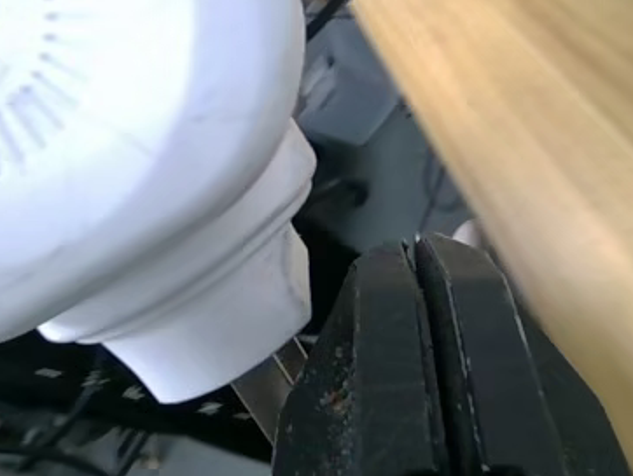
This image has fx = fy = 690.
> Estimate how far from the lens the surface at [626, 167] is. A rough figure will do.
0.34 meters
> How far into the scene is the surface at [448, 391], counting from the camera? A rough figure will do.
0.07 meters
> Looking at this photo, what's the depth of the surface at [389, 375]? A rough figure will do.
0.06 meters
> depth check: the surface at [548, 231] vs the surface at [90, 79], which is farther
the surface at [548, 231]
> camera to the surface at [343, 307] distance pls
A rough figure will do.
0.07 meters
> So how far away from us is the surface at [450, 249] in this picture? A rough figure will do.
0.08 meters
